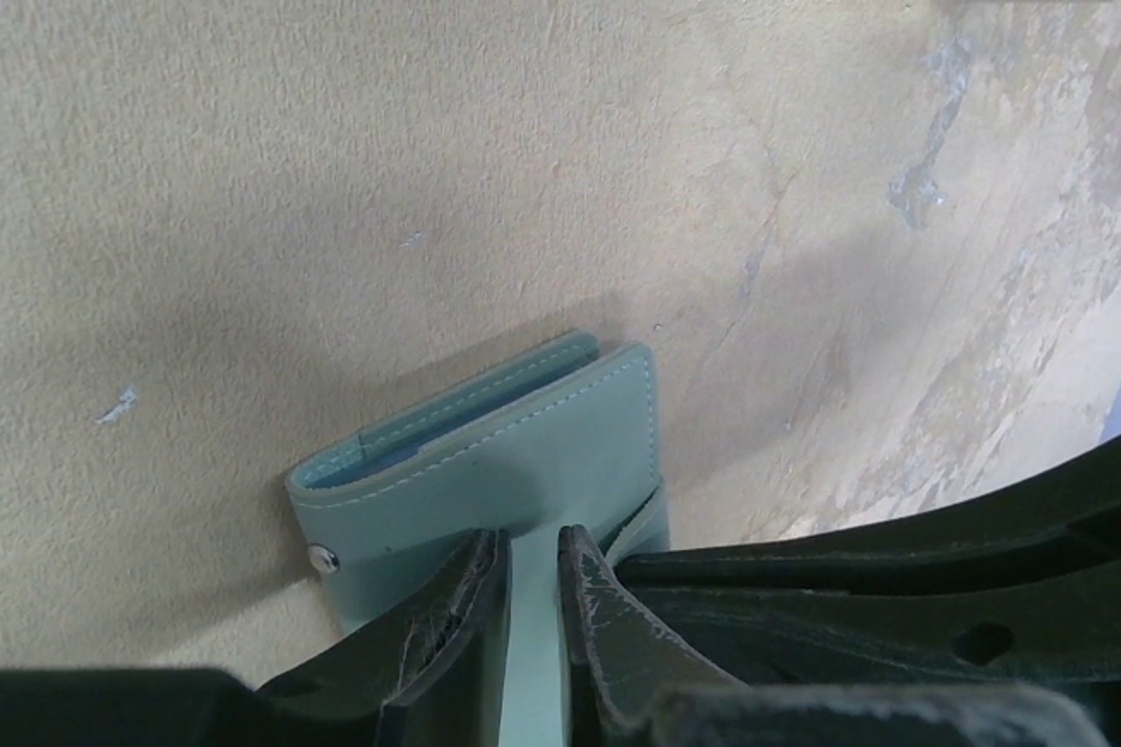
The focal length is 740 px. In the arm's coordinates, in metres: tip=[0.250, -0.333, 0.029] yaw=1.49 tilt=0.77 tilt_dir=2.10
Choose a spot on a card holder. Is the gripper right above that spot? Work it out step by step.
Card holder: pixel (520, 454)
Going straight down, the gripper lands at: (471, 497)
Error right in the image ≈ 0.003 m
Error up in the image ≈ 0.017 m
Image right, in the arm's axes = (cos(yaw), sin(yaw)) = (cos(1.49), sin(1.49)) = (0.081, 0.997)
Image up, in the arm's axes = (-sin(yaw), cos(yaw)) = (-0.997, 0.081)
Move = error right × image right + error up × image up = 0.003 × (0.081, 0.997) + 0.017 × (-0.997, 0.081) = (-0.017, 0.004) m
Goal = tip + move = (0.250, -0.333) + (-0.017, 0.004) = (0.233, -0.329) m
Distance to move = √((-0.017)² + 0.004²) = 0.017 m
Lined up (within 0.02 m)? 0.017 < 0.02, so yes
